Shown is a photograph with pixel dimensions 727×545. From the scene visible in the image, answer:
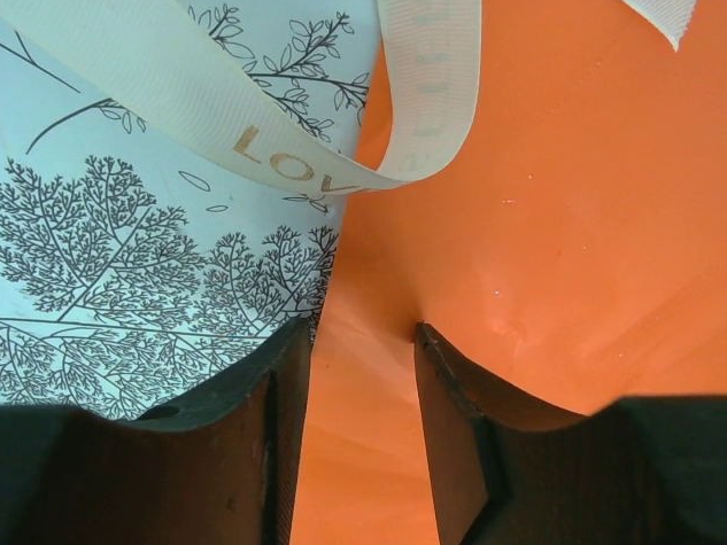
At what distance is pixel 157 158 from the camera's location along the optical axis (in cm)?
11.9

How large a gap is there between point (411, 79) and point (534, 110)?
0.036 metres

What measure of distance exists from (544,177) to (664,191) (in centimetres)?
4.2

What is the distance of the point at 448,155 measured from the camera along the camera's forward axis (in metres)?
0.123

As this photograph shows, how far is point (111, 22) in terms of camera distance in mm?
99

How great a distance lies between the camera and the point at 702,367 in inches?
7.39

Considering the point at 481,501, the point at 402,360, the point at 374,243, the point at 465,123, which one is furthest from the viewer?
the point at 402,360

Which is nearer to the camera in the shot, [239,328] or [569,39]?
[569,39]

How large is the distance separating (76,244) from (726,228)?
0.681 ft

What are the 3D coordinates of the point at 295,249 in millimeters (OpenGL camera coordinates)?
(-21, 7, -139)

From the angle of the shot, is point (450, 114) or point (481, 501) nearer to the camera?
point (481, 501)

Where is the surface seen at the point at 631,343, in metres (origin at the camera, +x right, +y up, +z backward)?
(0.105, -0.028, -0.176)

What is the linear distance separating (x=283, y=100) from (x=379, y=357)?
0.306 ft

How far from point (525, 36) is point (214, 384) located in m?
0.111

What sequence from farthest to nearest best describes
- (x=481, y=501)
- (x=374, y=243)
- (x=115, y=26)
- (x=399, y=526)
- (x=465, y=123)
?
1. (x=399, y=526)
2. (x=374, y=243)
3. (x=465, y=123)
4. (x=115, y=26)
5. (x=481, y=501)

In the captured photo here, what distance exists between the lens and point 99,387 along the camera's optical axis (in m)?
0.157

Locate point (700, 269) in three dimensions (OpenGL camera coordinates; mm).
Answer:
(120, 1, -160)

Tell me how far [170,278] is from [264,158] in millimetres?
52

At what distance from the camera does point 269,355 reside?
108 mm

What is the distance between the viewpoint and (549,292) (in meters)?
0.158

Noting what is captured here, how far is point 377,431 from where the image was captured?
184mm

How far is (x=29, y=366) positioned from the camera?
149mm

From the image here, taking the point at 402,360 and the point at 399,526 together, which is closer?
the point at 402,360
